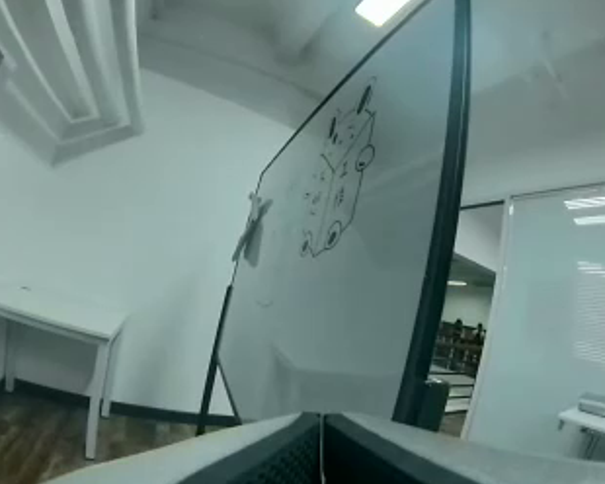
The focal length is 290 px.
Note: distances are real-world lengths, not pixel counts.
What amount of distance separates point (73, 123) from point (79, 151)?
0.226 metres

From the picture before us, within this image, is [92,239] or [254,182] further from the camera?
[254,182]

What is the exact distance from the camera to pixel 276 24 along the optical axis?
2.441 meters

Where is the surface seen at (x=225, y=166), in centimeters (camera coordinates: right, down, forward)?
(-60.9, -59.9, 229.8)

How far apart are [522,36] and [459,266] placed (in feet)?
9.437

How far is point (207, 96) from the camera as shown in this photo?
7.504 feet

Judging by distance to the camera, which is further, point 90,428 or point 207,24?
point 207,24

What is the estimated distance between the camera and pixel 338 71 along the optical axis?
286.6 cm

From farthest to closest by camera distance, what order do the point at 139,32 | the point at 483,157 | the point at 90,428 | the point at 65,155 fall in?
the point at 483,157, the point at 139,32, the point at 65,155, the point at 90,428

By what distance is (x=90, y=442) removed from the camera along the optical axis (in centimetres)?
123.8

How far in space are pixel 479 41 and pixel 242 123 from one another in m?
2.176

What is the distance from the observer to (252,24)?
247.9cm

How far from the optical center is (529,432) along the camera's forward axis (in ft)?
5.027

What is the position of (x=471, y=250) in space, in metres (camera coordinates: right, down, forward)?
(2.215, 0.083, 3.533)

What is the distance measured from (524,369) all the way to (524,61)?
2678 mm

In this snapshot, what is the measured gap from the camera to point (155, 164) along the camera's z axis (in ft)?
6.831

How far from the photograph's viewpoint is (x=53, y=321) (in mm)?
1247

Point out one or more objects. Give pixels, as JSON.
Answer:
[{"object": "whiteboard", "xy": [348, 246]}]
